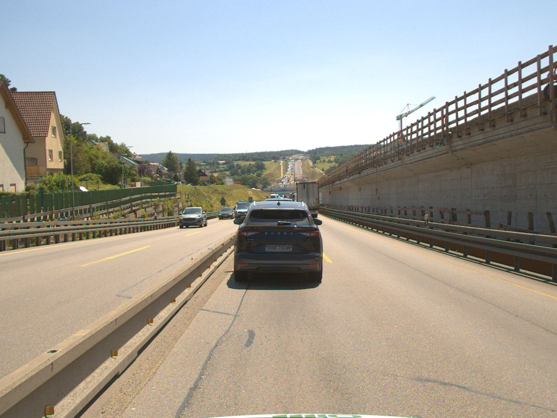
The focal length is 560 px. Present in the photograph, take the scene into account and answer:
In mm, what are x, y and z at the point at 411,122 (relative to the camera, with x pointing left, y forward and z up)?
(-8138, 34161, 5029)

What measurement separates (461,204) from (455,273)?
1669cm

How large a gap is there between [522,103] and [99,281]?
1486 centimetres

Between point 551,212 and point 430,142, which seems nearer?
point 551,212

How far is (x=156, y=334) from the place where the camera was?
6.62m

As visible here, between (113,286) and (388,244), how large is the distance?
13.9 metres

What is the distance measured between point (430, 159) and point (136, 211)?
71.6 ft

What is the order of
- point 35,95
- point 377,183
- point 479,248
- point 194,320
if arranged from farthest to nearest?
point 35,95, point 377,183, point 479,248, point 194,320

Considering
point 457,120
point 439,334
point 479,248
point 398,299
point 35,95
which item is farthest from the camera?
point 35,95

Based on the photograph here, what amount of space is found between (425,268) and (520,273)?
2176 mm

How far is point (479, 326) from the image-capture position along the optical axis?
23.7 ft

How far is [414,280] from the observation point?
11.7 metres

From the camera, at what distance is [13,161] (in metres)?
50.6

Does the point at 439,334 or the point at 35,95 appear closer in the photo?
the point at 439,334

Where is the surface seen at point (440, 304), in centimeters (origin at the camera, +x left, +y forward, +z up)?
(-259, 892, -144)

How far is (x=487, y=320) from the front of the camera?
7.63 metres

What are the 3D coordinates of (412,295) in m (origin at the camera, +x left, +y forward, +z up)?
(-2.32, 9.70, -1.43)

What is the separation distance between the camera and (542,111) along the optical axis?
1752 cm

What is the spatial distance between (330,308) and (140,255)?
1068cm

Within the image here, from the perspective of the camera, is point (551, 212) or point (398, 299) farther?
point (551, 212)

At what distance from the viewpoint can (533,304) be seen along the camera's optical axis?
888 centimetres

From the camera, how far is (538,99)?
1776 cm

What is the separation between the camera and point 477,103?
23.2 metres
